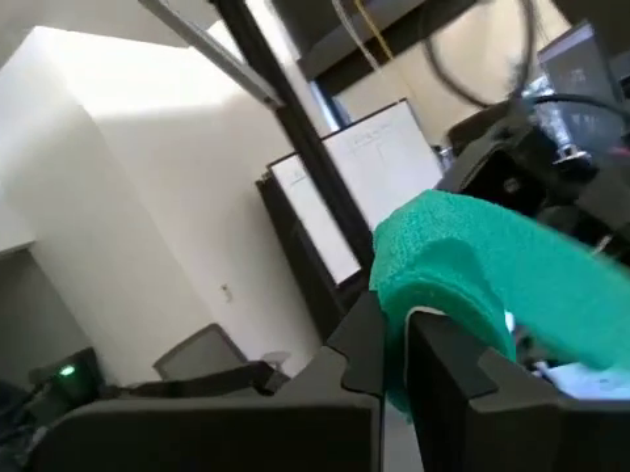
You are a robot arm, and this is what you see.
[INFO] pixel x=126, y=194 to pixel x=589, y=227 depth separation: 2.50 m
[INFO] pixel x=385, y=104 z-depth: 3.29 m
[INFO] pixel x=508, y=181 depth (from camera): 0.21 m
